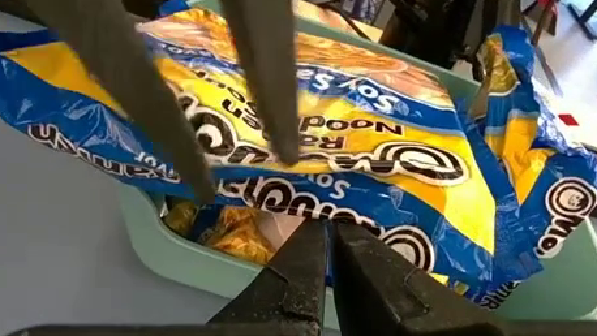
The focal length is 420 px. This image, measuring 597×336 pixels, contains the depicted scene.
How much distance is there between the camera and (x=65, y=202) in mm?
197

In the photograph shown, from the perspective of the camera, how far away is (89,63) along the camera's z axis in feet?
0.234

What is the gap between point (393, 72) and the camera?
15.3 centimetres

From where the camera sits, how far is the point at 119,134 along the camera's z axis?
104mm

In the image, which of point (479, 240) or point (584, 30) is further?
point (584, 30)

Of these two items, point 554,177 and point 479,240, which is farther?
point 554,177

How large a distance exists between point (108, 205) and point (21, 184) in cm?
4.0

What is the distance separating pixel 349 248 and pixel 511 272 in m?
0.086

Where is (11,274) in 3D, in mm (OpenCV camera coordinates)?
(-115, 43, 169)

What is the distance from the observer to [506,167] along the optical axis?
14.7cm

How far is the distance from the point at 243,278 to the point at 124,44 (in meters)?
0.104

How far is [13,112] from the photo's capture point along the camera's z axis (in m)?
0.102

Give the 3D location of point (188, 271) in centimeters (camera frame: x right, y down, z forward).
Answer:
(-4.3, 4.0, 16.5)

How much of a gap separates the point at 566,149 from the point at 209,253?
121 mm

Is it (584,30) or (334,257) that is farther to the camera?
(584,30)

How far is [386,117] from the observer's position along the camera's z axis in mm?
124

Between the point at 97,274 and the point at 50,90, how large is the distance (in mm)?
103

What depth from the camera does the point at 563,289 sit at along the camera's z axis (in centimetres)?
17.1

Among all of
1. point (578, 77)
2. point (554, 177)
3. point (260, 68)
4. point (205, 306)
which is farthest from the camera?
point (578, 77)

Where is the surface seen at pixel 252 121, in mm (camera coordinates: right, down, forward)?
(-12, -12, 111)

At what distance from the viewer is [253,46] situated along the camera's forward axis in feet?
0.259

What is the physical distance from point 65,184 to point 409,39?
0.213 m

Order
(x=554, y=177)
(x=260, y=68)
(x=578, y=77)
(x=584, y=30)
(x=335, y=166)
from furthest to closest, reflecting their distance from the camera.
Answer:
1. (x=584, y=30)
2. (x=578, y=77)
3. (x=554, y=177)
4. (x=335, y=166)
5. (x=260, y=68)
